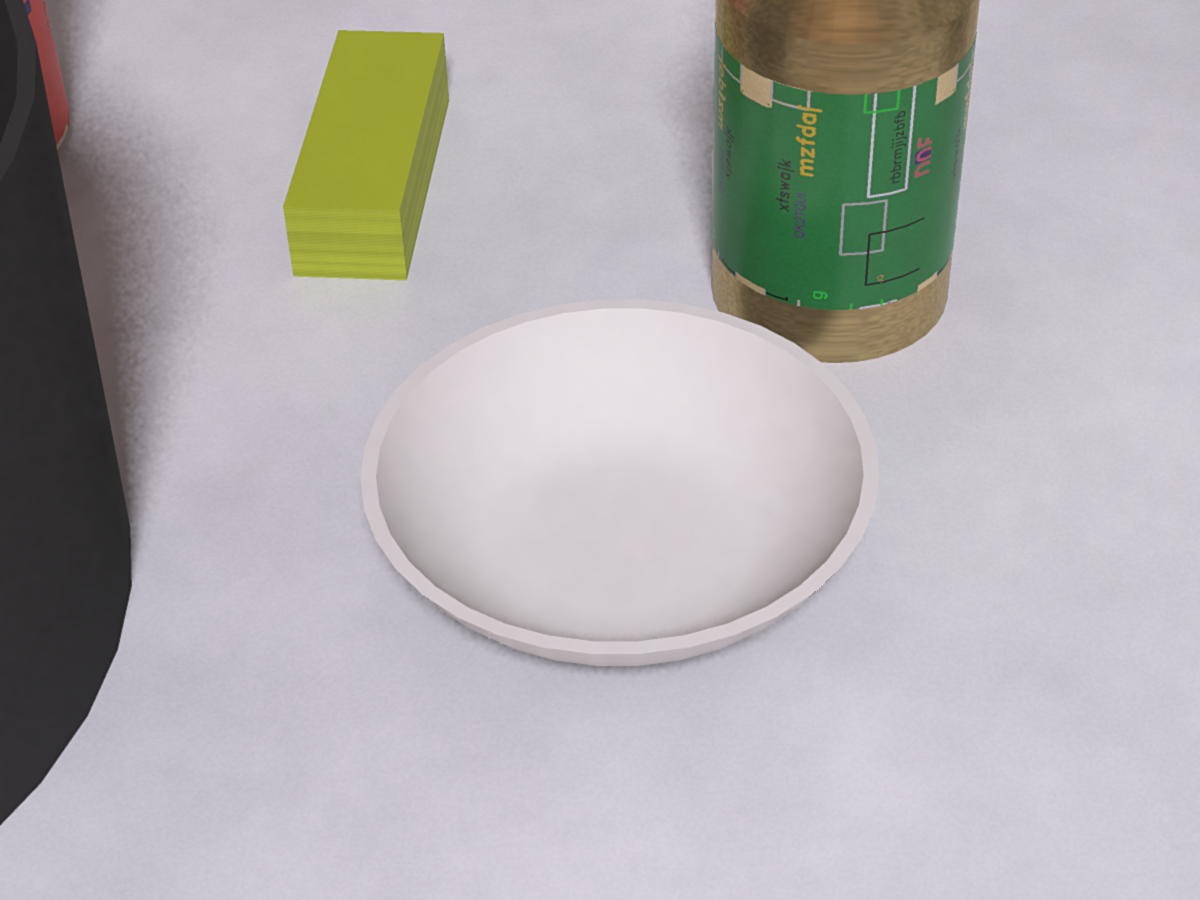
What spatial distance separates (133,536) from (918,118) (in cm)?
18.0

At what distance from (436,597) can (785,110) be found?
0.12 meters

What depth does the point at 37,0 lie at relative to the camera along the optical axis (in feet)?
1.72

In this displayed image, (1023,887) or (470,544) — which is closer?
(1023,887)

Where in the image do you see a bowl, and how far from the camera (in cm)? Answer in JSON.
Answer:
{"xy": [619, 480], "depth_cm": 45.5}

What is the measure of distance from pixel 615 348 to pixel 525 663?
7.6cm

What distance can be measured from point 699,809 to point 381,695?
0.214ft

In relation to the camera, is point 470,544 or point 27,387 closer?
point 27,387

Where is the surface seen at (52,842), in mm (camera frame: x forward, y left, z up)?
(395, 97, -70)

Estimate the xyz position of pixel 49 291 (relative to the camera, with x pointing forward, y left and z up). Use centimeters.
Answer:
(37.4, 9.3, 2.7)

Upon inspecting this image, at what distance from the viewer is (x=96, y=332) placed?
500mm

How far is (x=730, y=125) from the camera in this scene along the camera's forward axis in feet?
1.51

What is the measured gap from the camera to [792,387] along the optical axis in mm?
451

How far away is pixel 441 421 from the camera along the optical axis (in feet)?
1.48

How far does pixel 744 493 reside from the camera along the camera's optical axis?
0.45 meters

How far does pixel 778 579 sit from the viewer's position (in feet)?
1.40

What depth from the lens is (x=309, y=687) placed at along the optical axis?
421 mm

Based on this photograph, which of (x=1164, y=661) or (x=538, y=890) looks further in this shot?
(x=1164, y=661)
